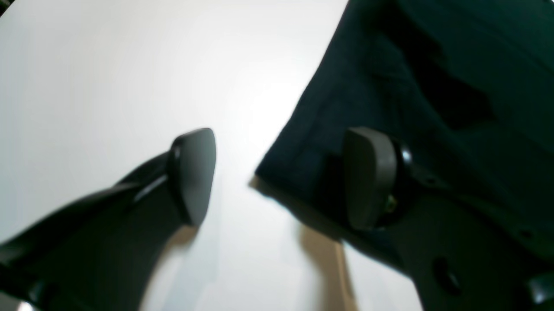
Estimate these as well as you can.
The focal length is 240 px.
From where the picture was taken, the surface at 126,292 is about 64 millimeters away.
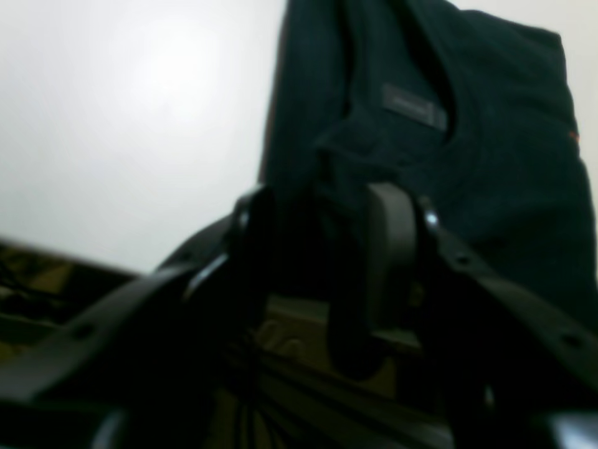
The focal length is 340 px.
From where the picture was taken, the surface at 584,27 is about 449 millimeters away.
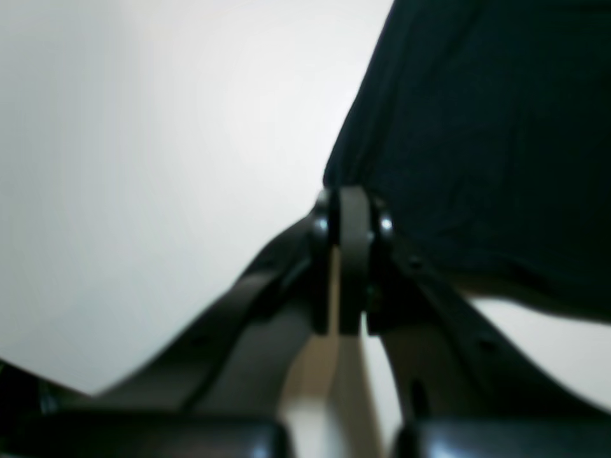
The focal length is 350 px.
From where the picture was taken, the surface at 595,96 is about 148 millimeters away.
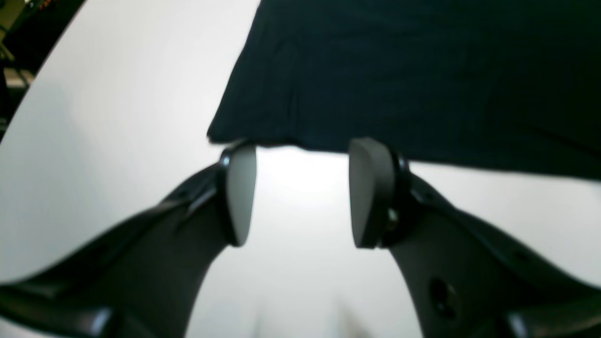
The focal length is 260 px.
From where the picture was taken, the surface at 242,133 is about 246 millimeters away.
